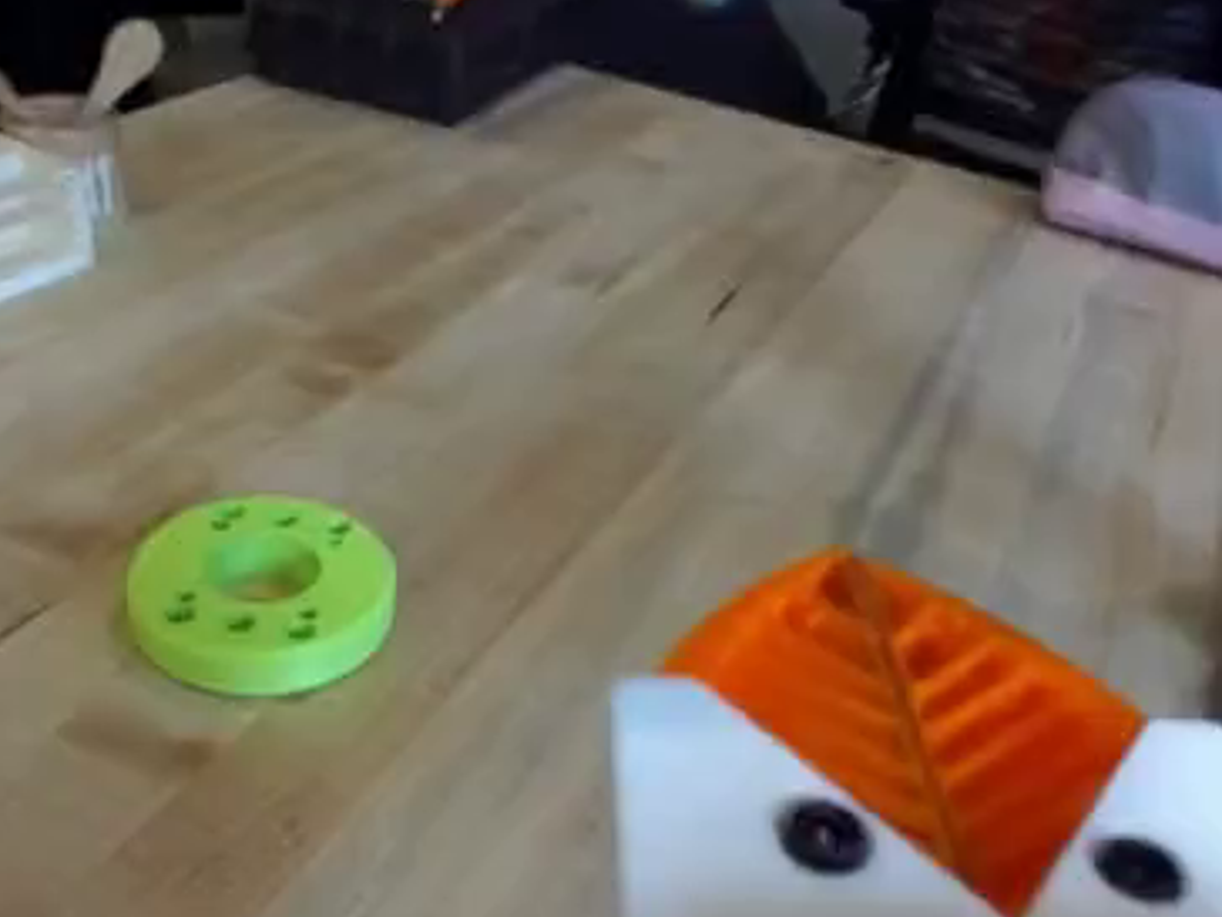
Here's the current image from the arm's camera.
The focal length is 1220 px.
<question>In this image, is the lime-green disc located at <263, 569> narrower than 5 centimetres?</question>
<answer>no</answer>
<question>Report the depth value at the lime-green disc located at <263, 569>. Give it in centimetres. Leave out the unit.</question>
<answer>42.9</answer>
